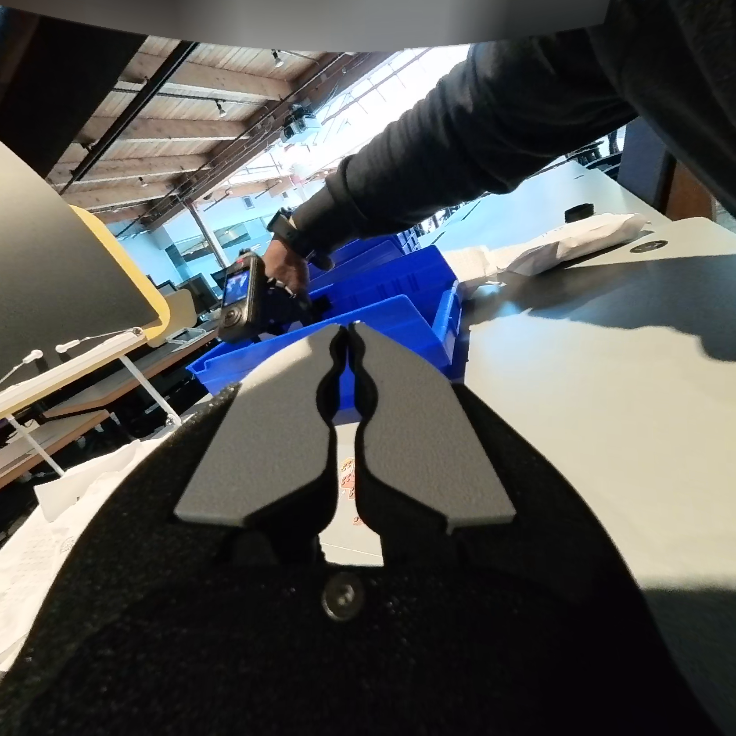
Query: what depth is point (134, 107) at
[A] 635 centimeters
[B] 199 centimeters
[C] 1134 centimeters
[D] 356 centimeters
Result: [D]
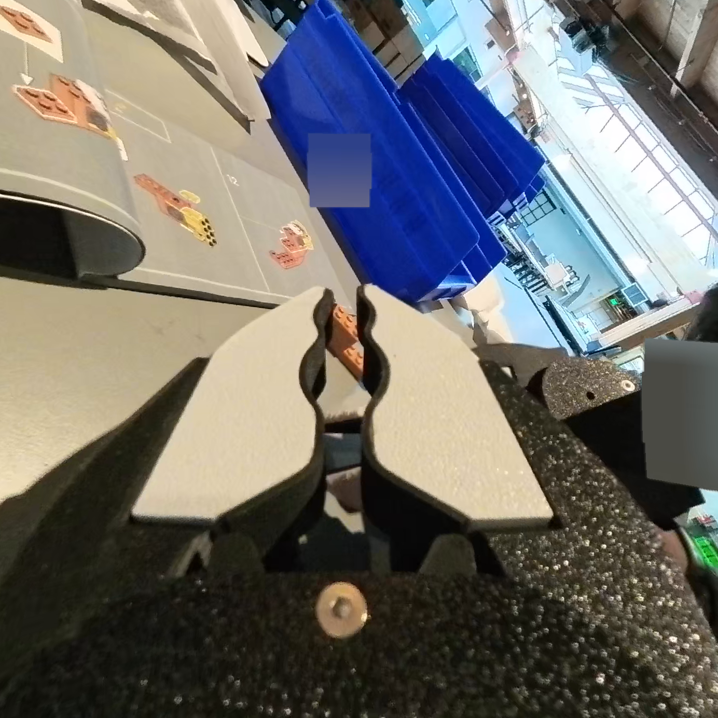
Query: what depth is point (102, 639) at
[A] 10 centimeters
[B] 5 centimeters
[C] 2 centimeters
Result: [B]
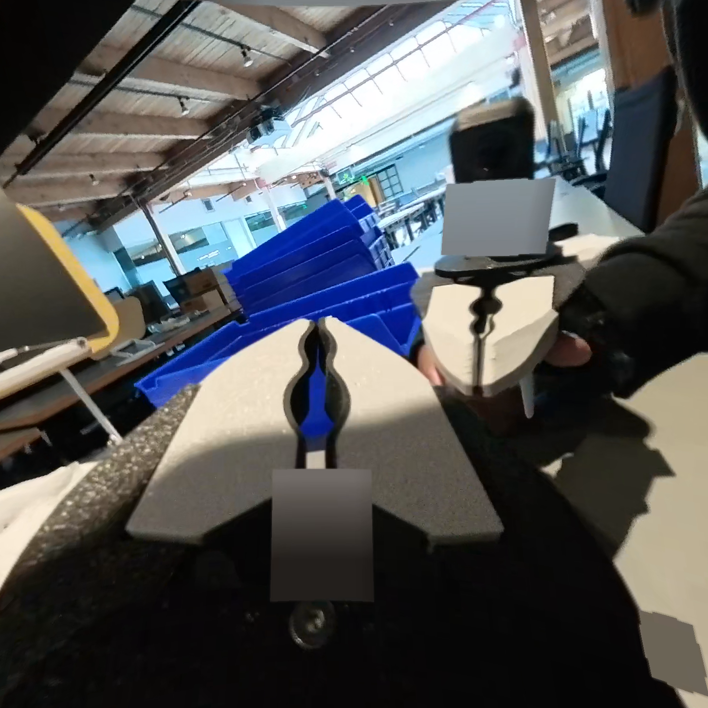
Query: what depth is point (28, 632) at
[A] 5 centimeters
[B] 7 centimeters
Result: [A]
